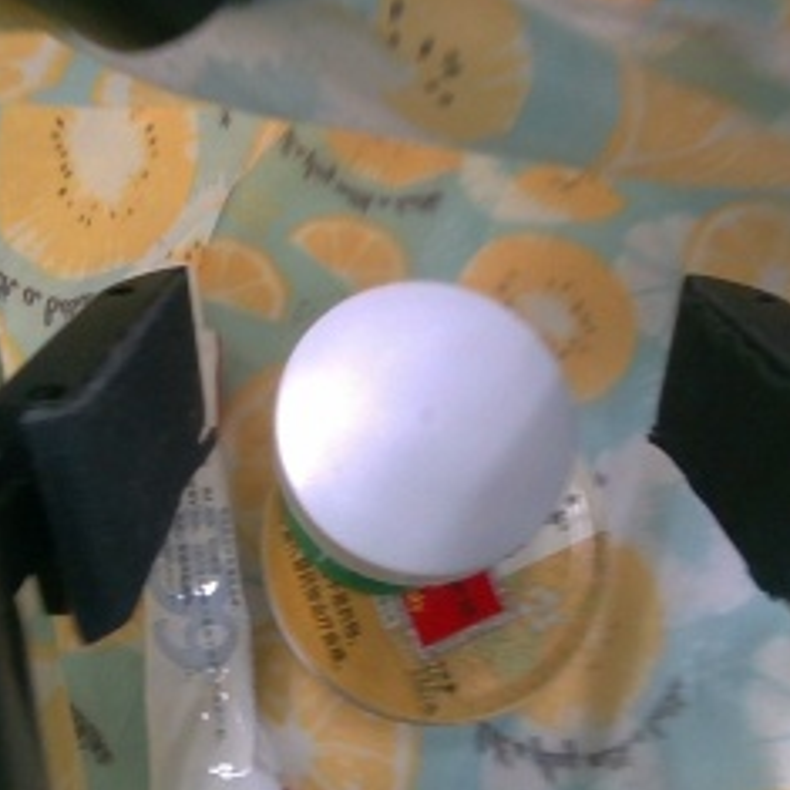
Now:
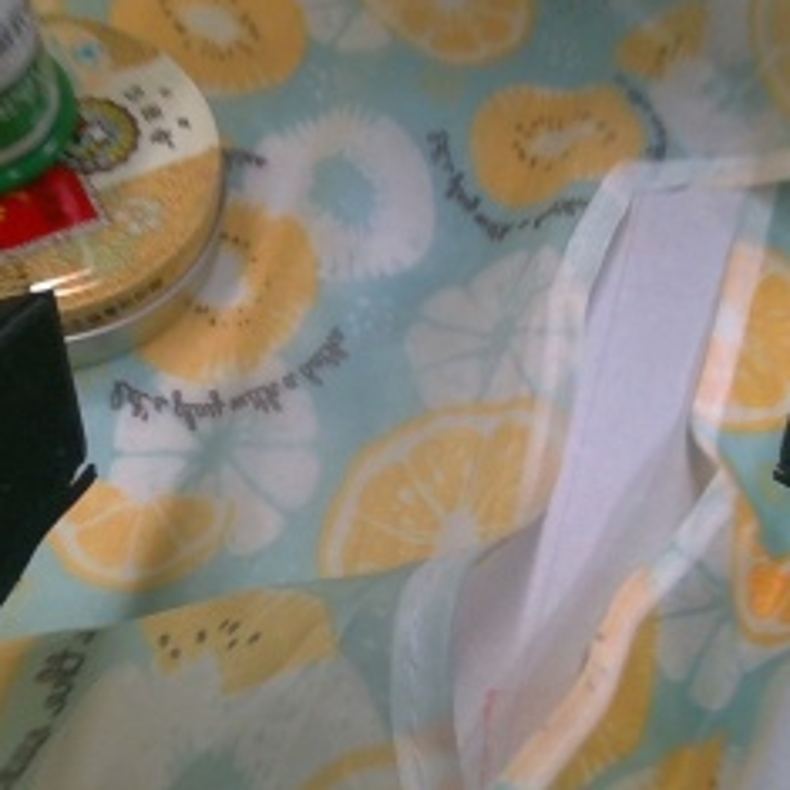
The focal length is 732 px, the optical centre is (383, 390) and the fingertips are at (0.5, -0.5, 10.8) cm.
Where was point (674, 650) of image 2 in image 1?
out of view
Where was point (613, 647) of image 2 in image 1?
out of view
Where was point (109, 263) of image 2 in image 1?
[518, 663]
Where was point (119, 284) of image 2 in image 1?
[524, 679]
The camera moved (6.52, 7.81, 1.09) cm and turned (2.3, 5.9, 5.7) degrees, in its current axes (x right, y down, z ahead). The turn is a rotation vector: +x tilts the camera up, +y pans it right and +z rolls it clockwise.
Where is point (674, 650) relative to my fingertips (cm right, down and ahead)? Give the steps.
Same point in image 1: out of view, so can't triangulate
Depth ≈ 14.0 cm
Right of the camera = (x - centre x) · depth / focal length = (674 - 383) · 14.0 / 732 = 5.6 cm
Down from the camera = (y - centre y) · depth / focal length = (650 - 390) · 14.0 / 732 = 5.0 cm
From the fingertips = (right, down, depth) - fingertips = (5.6, 5.0, 14.0) - (0.5, -0.5, 10.8) = (5.1, 5.5, 3.2) cm
Between the fingers? no
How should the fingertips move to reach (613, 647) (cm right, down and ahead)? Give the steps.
Same point in image 1: out of view, so can't triangulate
Depth ≈ 13.9 cm
Right of the camera = (x - centre x) · depth / focal length = (613 - 383) · 13.9 / 732 = 4.4 cm
Down from the camera = (y - centre y) · depth / focal length = (647 - 390) · 13.9 / 732 = 4.9 cm
From the fingertips = (right, down, depth) - fingertips = (4.4, 4.9, 13.9) - (0.5, -0.5, 10.8) = (3.9, 5.4, 3.1) cm
Between the fingers? no
